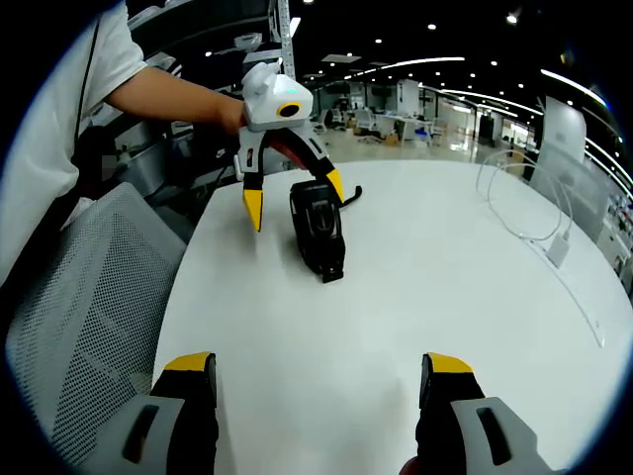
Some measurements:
1. How do the spot at pixel <208, 259> and the tape measure located at <319, 227> compare, which is closer to the camera?
tape measure located at <319, 227>
2. How far is the tape measure located at <319, 227> to the spot at pixel <375, 114>? Use m. No need to be exact. Leave out the unit.
5.15
3. Which is the far one, the spot at pixel <386, 211> or the spot at pixel <367, 77>?
spot at pixel <367, 77>
4. Which is farther away in this picture, the spot at pixel <453, 245> or the spot at pixel <375, 114>?
spot at pixel <375, 114>
5. Which of the spot at pixel <322, 266> and the spot at pixel <450, 95> is the camera farther from?
spot at pixel <450, 95>
6. The spot at pixel <450, 95> is how far from the spot at pixel <453, 245>? Use m. No need to be exact. Leave out the unit.
5.86
7. What is the Euclidean distance between the spot at pixel <208, 259> and the spot at pixel <367, 77>? Use m. No need to be exact. Leave out the unit.
5.99
